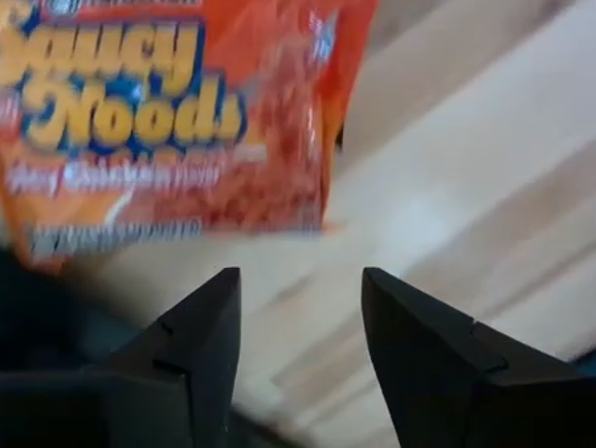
Measured against the claw, the red-orange noodle packet located at (x=152, y=104) lies left.
